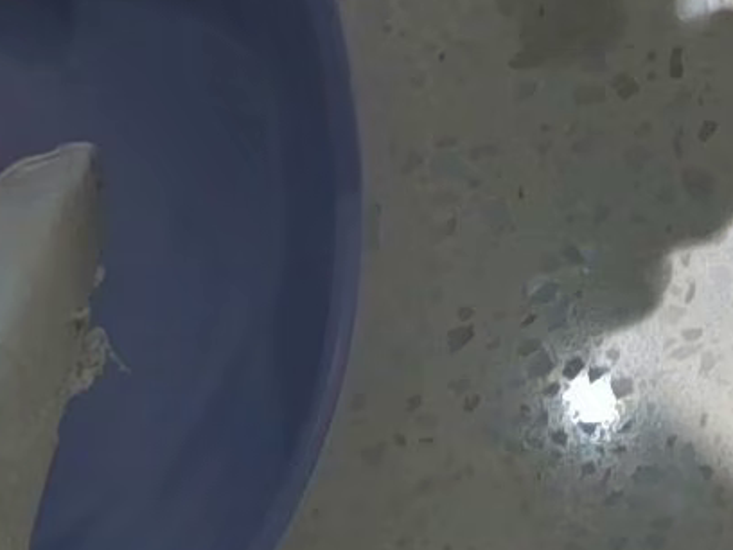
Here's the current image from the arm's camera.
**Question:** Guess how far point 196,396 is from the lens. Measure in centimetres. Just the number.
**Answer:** 15.4

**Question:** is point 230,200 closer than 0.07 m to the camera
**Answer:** No

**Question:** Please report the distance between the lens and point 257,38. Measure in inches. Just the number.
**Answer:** 5.3

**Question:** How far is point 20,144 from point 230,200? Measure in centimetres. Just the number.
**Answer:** 2.7

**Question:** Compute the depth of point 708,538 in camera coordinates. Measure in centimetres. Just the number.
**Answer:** 18.1

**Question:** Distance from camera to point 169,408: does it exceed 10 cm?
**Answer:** Yes

